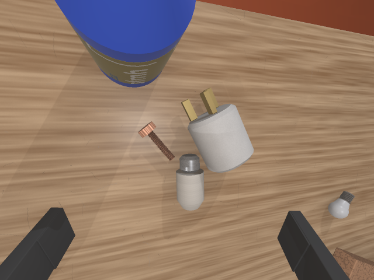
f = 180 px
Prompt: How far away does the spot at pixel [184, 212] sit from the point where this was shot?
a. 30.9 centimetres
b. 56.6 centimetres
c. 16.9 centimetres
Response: c.

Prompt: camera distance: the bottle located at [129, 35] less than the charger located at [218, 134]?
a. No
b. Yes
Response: b.

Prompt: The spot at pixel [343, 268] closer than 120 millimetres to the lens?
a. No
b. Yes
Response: a.

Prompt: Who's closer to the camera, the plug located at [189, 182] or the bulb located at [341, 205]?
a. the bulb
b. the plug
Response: b.

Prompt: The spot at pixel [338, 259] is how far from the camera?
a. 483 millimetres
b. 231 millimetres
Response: b.

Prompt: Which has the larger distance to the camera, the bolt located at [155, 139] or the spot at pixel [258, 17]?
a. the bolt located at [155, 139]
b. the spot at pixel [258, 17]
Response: b.

